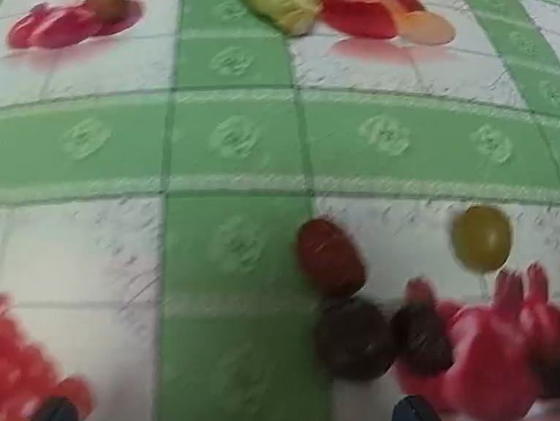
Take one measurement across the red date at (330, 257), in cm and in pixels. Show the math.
Actual span ≈ 2.1 cm
Endpoints: (301, 272), (356, 244)
Span in pixels = √((356 - 301)² + (272 - 244)²) = 62 px
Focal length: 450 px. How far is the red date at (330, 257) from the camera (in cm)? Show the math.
Depth = focal length · actual span / span in pixels = 450 · 2.1 / 62 = 15.2 cm
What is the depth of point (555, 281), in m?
0.158
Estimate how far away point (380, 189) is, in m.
0.175
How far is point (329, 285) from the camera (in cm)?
14.7
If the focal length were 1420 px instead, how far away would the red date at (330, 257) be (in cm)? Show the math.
Depth = focal length · actual span / span in pixels = 1420 · 2.1 / 62 = 48.1 cm
